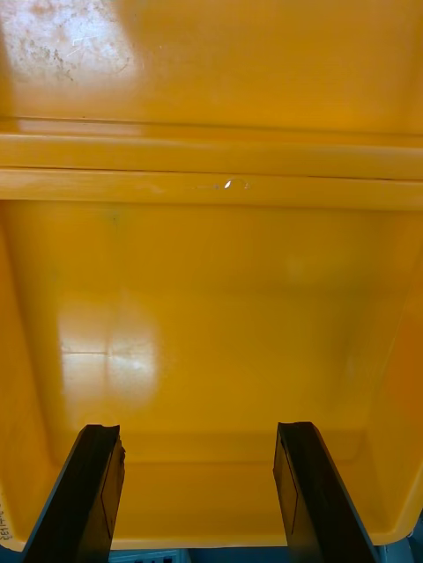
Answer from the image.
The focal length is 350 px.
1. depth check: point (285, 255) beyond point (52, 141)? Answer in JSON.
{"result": true}
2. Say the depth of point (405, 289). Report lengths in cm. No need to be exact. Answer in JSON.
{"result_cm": 27}
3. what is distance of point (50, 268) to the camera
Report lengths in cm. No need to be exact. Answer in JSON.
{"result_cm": 25}
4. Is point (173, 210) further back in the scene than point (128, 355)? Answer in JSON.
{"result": false}
